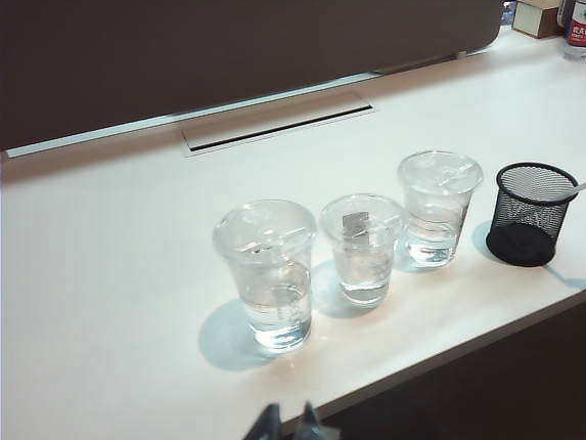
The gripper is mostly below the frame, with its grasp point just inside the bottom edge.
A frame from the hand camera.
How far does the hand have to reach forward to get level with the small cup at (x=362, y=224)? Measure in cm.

37.6 centimetres from the fingertips.

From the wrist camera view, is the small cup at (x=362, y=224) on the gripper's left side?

No

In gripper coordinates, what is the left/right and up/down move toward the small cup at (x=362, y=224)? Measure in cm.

Shift 3.4 centimetres to the right and 15.0 centimetres down.

